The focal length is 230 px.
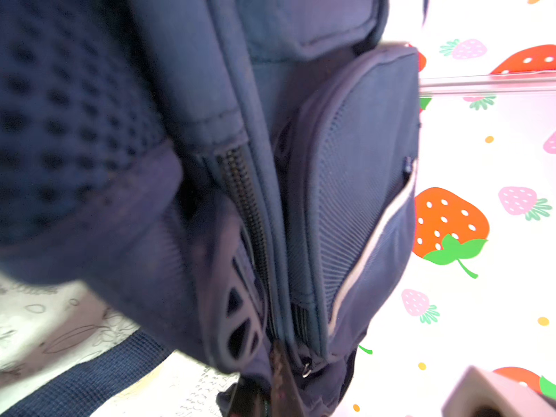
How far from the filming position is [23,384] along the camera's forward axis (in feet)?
0.304

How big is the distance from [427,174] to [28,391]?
78.6cm

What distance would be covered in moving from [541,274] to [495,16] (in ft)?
1.633

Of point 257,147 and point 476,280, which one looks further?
point 476,280

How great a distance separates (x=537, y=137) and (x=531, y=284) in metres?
0.309

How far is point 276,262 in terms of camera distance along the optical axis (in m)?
0.082

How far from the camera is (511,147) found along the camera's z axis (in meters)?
0.589

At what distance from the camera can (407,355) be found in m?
0.608

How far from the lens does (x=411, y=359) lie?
604 millimetres

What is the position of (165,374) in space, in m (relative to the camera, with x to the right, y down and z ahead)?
(-0.081, 0.111, 0.158)

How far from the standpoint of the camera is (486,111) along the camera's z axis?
2.054 feet

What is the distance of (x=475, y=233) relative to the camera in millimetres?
590

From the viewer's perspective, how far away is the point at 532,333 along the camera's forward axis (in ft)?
1.682

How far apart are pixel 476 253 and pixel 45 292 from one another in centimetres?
75.7

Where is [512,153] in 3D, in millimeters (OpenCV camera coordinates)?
(552, -120, 587)

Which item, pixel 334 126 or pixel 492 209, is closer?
pixel 334 126

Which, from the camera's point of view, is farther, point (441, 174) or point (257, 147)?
point (441, 174)

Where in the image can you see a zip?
(248, 216)
